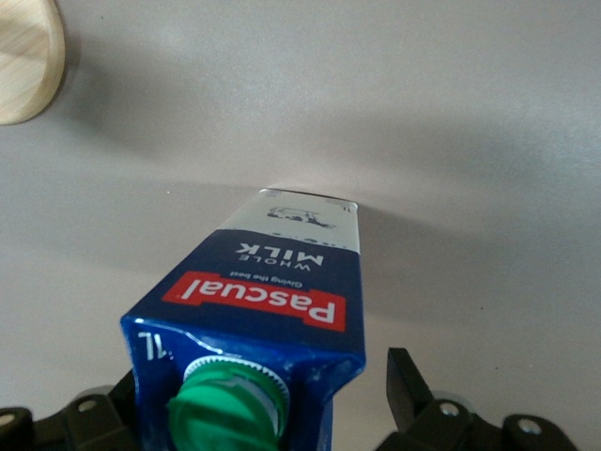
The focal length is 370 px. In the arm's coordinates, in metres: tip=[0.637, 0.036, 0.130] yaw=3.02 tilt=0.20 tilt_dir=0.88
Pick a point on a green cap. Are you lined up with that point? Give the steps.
Green cap: pixel (230, 404)
Where the gripper would land: (308, 263)
Gap right in the image ≈ 0.000 m
Gap up in the image ≈ 0.036 m, after correcting for the viewing angle (in raw pixels, the point is below the landing spot)
Image right, in the arm's axes = (cos(yaw), sin(yaw)) = (cos(3.02), sin(3.02)) = (-0.993, 0.121)
Image up, in the arm's axes = (-sin(yaw), cos(yaw)) = (-0.121, -0.993)
Move = gap right × image right + gap up × image up = 0.000 × (-0.993, 0.121) + 0.036 × (-0.121, -0.993) = (-0.004, -0.036) m
Goal = tip + move = (0.637, 0.036) + (-0.004, -0.036) = (0.633, 0.000) m
Length of the move = √((-0.004)² + (-0.036)²) = 0.036 m
Lined up (within 0.02 m)? 0.036 ≥ 0.02, so no
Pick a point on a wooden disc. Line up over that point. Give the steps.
Wooden disc: pixel (32, 37)
Where the gripper would land: (308, 263)
Gap right in the image ≈ -0.193 m
Gap up in the image ≈ 0.173 m
Image right, in the arm's axes = (cos(yaw), sin(yaw)) = (cos(3.02), sin(3.02)) = (-0.993, 0.121)
Image up, in the arm's axes = (-sin(yaw), cos(yaw)) = (-0.121, -0.993)
Move = gap right × image right + gap up × image up = -0.193 × (-0.993, 0.121) + 0.173 × (-0.121, -0.993) = (0.171, -0.195) m
Goal = tip + move = (0.637, 0.036) + (0.171, -0.195) = (0.808, -0.159) m
Length of the move = √(0.171² + (-0.195)²) = 0.259 m
Already lined up (within 0.02 m)? 0.259 ≥ 0.02, so no
